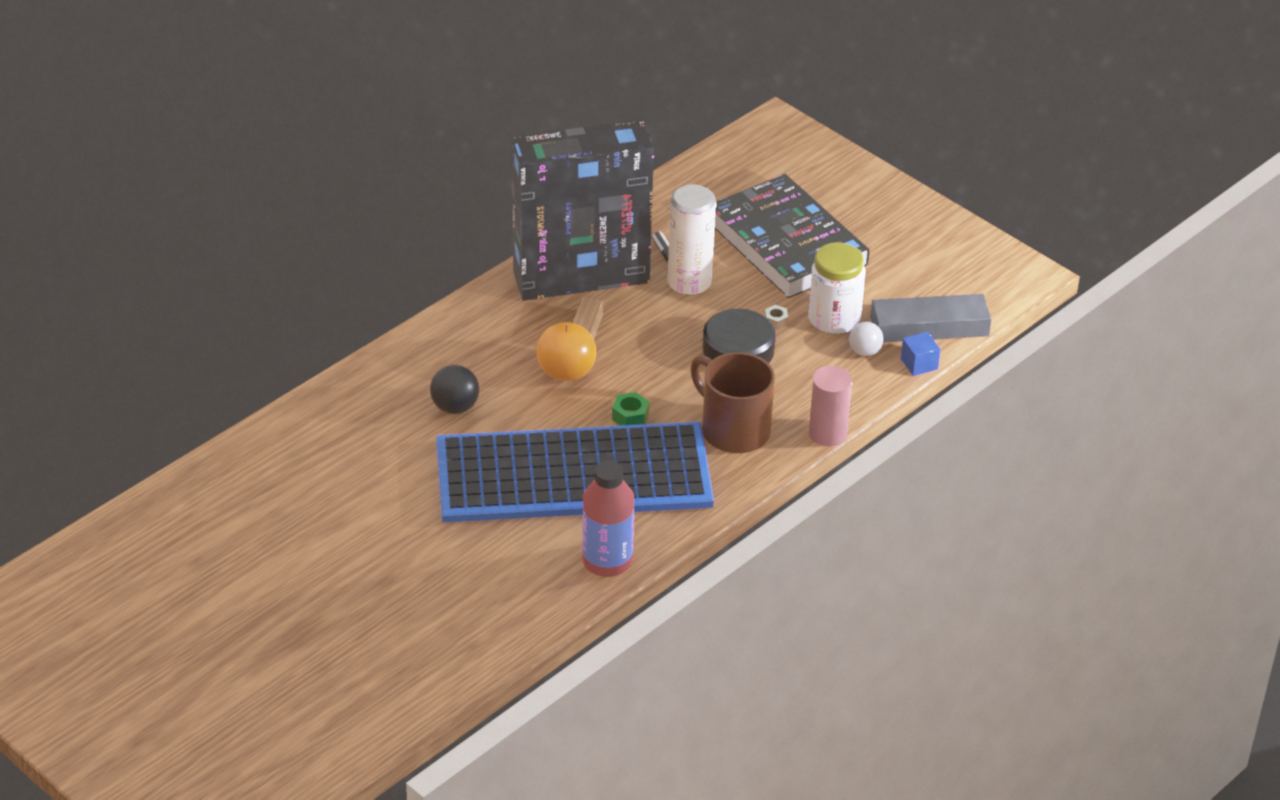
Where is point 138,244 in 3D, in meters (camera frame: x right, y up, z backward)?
(-0.781, 0.242, -4.470)

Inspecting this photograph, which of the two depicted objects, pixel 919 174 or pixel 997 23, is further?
pixel 997 23

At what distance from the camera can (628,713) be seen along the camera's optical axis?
2.416 metres

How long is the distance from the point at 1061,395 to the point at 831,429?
550 mm

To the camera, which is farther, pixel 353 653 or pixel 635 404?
pixel 635 404

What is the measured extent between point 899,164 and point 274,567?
184.4cm

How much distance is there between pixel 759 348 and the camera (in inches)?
131.33

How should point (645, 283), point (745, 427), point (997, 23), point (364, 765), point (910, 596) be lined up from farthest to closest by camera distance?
point (997, 23)
point (645, 283)
point (745, 427)
point (364, 765)
point (910, 596)

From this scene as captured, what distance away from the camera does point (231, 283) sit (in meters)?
4.406

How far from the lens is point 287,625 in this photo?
3.045 metres

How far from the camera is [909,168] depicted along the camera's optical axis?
465.4 centimetres

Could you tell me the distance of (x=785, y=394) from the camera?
10.924 feet

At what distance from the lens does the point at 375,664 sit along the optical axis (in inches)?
118.38

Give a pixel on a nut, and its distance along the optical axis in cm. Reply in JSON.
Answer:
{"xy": [630, 404], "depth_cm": 329.8}

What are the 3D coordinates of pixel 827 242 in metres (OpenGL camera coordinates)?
(0.228, 0.192, -3.496)

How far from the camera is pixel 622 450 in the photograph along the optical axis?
3.232m

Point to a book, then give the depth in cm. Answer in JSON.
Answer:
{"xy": [781, 231], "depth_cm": 351.0}

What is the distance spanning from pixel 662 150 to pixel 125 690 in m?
1.929

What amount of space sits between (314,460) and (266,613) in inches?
9.38
